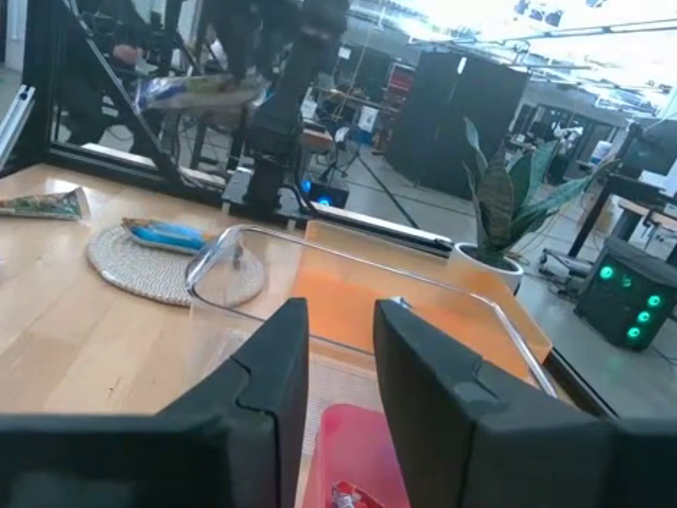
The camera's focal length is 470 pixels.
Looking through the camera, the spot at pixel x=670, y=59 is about 165.3 in away.
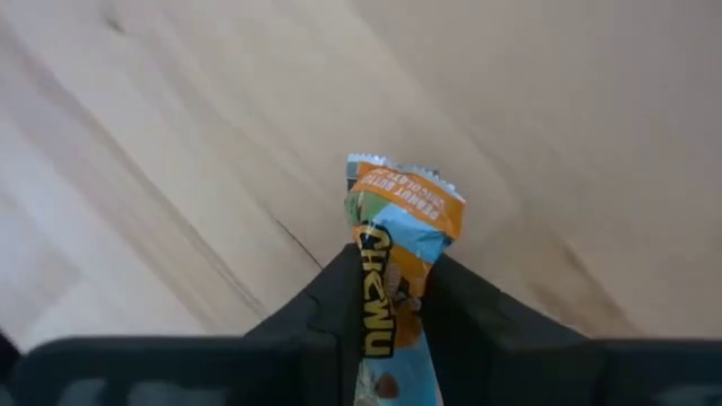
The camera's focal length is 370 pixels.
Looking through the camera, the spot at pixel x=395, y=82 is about 4.5 in away.
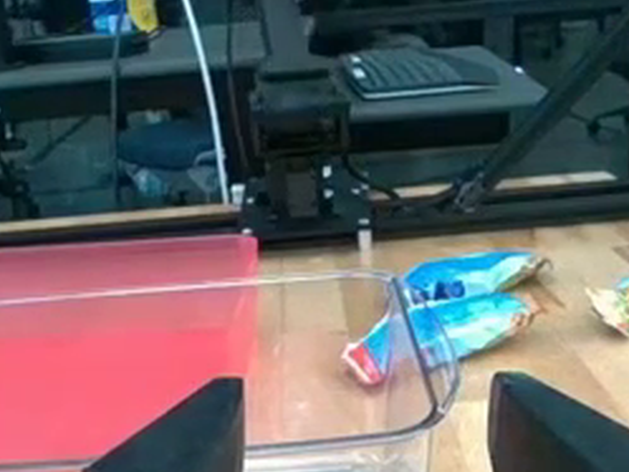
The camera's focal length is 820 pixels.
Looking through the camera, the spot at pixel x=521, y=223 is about 30.5 in away.
